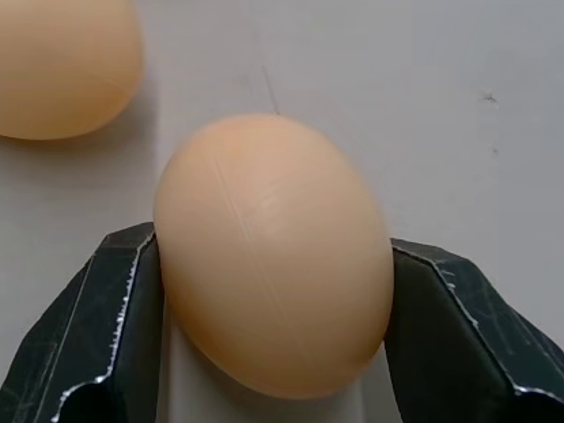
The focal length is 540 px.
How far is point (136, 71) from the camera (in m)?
0.092
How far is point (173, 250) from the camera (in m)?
0.083
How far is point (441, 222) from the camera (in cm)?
12.0
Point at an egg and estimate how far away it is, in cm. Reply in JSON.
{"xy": [272, 234], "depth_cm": 7.6}
